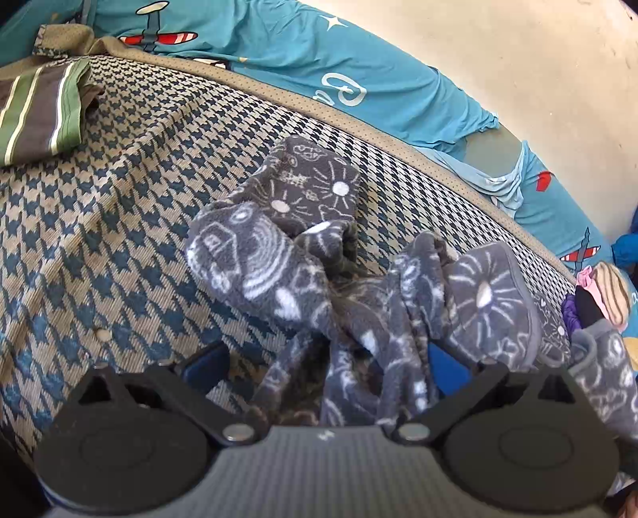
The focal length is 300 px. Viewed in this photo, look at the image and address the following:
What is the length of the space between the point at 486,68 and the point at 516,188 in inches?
10.25

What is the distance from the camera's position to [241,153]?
275 mm

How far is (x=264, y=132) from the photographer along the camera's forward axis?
1.049ft

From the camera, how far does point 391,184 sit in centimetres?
37.3

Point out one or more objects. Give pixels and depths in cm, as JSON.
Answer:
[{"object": "houndstooth bed", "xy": [119, 199], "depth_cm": 16.7}]

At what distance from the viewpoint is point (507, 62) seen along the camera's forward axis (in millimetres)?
410

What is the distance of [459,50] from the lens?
41.5 cm

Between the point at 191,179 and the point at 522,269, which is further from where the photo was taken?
the point at 522,269

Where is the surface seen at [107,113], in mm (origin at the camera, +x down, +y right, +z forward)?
(-171, -233, 217)

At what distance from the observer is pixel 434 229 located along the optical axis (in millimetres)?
357

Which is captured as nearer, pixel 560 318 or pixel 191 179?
pixel 191 179

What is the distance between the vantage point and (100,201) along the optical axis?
15.5 cm

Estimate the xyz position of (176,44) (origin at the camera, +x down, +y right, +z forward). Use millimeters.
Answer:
(-386, -252, 337)

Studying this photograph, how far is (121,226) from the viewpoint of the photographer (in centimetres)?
16.1

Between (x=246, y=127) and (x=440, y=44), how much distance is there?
0.43 meters

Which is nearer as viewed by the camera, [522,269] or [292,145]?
[292,145]

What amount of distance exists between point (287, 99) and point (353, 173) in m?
0.21

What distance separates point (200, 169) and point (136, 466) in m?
0.24
